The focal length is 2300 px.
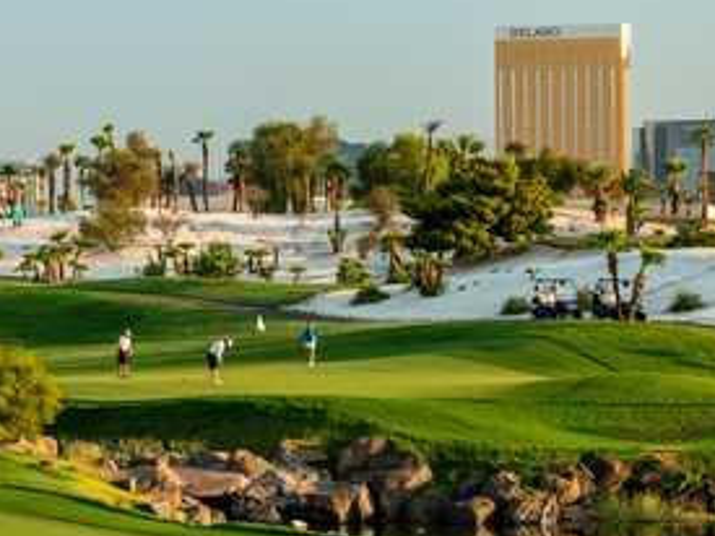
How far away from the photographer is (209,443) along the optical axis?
6309cm

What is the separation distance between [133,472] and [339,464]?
560 cm

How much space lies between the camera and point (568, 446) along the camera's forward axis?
60.8 m

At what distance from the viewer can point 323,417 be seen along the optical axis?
62503 mm

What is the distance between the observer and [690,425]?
65.6 m

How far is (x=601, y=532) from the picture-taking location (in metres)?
54.6

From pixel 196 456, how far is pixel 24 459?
8.89 m

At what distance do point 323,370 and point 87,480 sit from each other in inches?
1121

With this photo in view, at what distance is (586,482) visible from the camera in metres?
57.7

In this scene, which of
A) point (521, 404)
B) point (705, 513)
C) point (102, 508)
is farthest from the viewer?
point (521, 404)

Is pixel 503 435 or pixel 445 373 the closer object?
pixel 503 435

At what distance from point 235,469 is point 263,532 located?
20.7m

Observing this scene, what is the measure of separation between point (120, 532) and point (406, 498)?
21.0m

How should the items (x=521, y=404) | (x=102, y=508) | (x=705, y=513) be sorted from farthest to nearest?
(x=521, y=404) → (x=705, y=513) → (x=102, y=508)

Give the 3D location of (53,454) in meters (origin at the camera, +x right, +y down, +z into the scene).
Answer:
(-7.54, 4.62, 57.57)

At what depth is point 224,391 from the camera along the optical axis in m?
69.4

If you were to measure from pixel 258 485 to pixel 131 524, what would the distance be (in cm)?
1931

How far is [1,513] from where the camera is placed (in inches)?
1532

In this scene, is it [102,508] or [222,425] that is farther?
[222,425]

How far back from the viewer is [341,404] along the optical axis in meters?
63.5

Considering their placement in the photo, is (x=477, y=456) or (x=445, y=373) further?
(x=445, y=373)

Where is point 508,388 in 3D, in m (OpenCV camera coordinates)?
(4.66, 3.74, 70.88)

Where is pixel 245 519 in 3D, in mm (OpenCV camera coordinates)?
(-2625, 5904, 54228)
